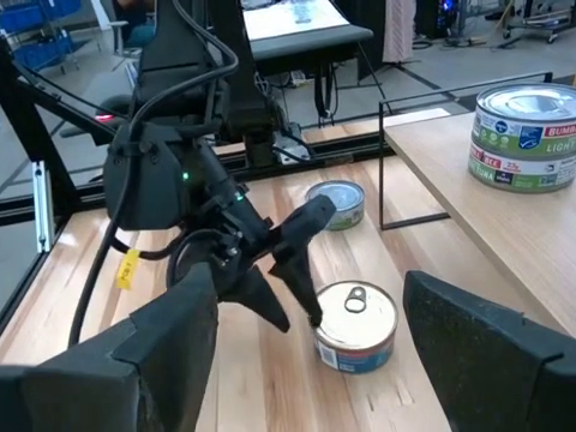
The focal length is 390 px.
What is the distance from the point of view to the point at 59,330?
46.4 centimetres

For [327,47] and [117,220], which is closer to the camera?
[117,220]

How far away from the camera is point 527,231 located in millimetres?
287

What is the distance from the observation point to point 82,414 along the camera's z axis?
0.04 metres

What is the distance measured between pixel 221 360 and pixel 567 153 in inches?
14.19

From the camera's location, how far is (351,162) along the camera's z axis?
72.5 centimetres

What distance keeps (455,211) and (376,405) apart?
7.17 inches

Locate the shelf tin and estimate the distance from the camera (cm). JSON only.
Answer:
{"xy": [533, 136], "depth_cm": 29.7}

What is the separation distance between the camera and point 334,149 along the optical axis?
2.457 feet

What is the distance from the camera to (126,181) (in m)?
0.28

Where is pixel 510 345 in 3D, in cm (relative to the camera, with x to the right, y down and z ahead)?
(3.8, 2.2, 6.6)

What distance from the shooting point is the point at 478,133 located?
1.103 ft

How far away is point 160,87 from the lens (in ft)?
1.07

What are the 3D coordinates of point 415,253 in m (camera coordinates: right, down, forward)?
(0.163, 0.048, 0.500)

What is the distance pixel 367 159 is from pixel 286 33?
0.52m

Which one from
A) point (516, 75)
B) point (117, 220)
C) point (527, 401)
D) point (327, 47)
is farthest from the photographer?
point (516, 75)

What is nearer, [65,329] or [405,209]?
[65,329]

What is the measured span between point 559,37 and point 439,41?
122.3 cm
